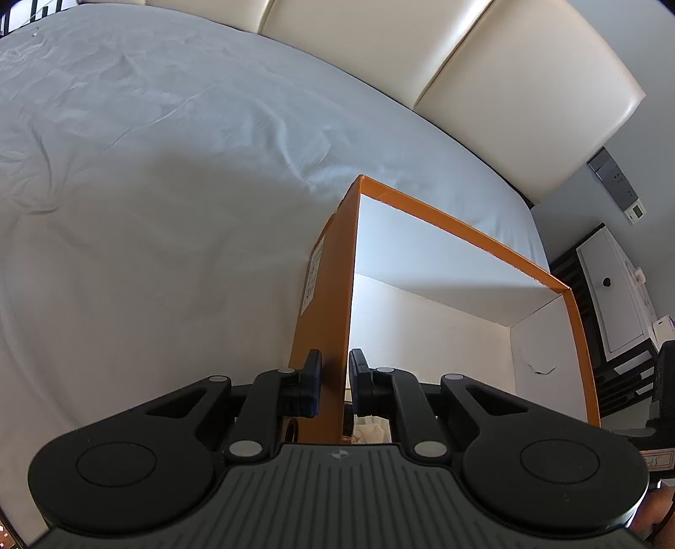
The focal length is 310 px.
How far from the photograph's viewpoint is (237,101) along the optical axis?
40.9 centimetres

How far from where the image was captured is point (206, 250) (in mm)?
265

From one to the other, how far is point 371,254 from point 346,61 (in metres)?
0.615

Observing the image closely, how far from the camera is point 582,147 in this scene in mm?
573

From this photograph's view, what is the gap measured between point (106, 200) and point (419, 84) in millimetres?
696

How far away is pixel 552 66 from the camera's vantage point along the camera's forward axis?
0.465 m

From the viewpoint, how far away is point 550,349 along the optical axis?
0.984 feet

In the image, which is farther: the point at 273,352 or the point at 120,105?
the point at 120,105

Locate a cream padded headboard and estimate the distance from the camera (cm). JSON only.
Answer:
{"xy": [505, 75], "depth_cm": 53.4}

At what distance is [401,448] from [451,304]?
12.17 inches

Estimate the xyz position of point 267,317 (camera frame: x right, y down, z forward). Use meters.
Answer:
(-0.058, 0.030, 0.258)

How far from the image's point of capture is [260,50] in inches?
21.84

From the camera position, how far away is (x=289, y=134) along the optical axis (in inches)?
16.08

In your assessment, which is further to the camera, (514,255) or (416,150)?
(416,150)

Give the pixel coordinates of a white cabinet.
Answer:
[611, 287]

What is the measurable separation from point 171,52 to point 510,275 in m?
0.684

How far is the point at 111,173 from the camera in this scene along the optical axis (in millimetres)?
256

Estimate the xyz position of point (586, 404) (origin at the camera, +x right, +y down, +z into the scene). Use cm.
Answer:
(25.6, 12.6, 22.7)

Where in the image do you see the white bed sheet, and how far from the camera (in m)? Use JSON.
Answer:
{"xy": [147, 191], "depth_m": 0.266}

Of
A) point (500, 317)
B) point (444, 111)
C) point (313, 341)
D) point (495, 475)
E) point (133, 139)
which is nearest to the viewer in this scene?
point (495, 475)
